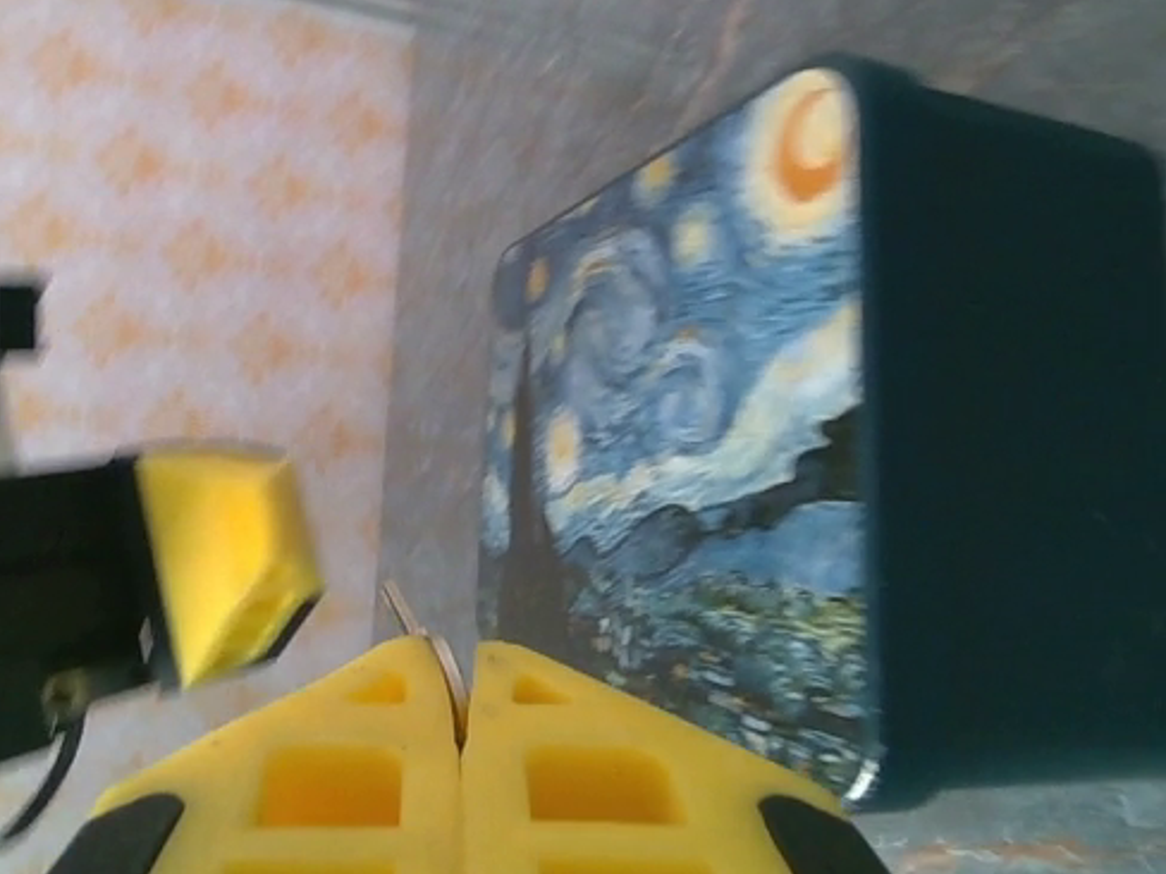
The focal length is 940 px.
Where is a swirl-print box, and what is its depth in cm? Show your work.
Position in the image: (832, 481)
Edges: (798, 72), (849, 797)
Apparent span = √((849 - 798)² + (797 - 72)²) = 727 px
Actual span ≈ 12.2 cm
Depth = focal length · actual span / apparent span = 940 · 12.2 / 727 = 15.8 cm
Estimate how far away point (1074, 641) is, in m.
0.15
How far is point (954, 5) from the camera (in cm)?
23.6
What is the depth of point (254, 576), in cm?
19.5
